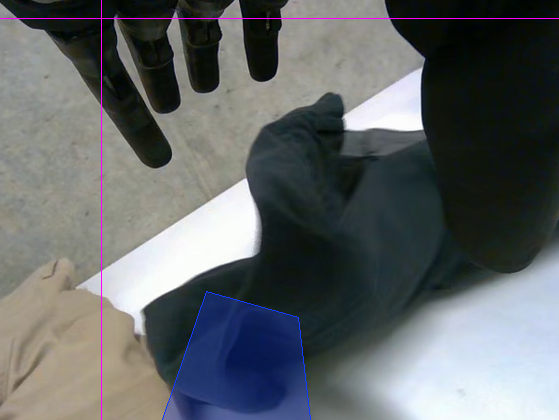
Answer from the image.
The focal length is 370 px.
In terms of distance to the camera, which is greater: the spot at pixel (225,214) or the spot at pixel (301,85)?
The spot at pixel (301,85) is further.
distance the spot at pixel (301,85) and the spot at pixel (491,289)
Roughly 24.6 inches in a straight line.
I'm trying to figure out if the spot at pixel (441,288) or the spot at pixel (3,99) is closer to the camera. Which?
That would be the spot at pixel (441,288).
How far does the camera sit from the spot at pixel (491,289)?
11.8 inches or so.
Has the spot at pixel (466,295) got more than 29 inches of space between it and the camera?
no
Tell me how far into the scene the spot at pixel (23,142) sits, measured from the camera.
I'd estimate 22.7 inches.
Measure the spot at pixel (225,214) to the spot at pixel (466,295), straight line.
About 16.2 inches, straight-line.
